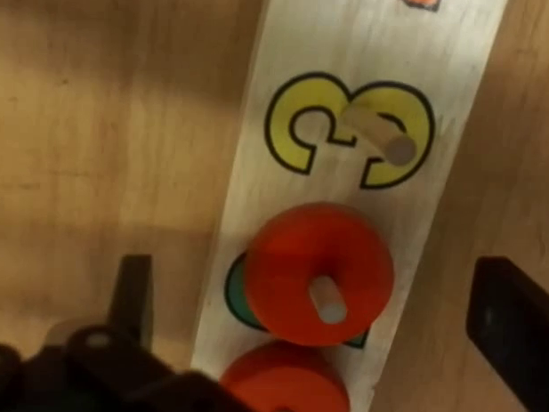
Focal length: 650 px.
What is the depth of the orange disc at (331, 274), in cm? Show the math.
Actual span ≈ 3.7 cm
Edges: (246, 274), (392, 274)
Span in pixels = 392 - 246 = 146 px
Depth = focal length * actual span / span in pixels = 650 * 3.7 / 146 = 16.5 cm
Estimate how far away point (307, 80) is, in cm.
16.0
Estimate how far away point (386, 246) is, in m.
0.176
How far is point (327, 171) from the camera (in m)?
0.168
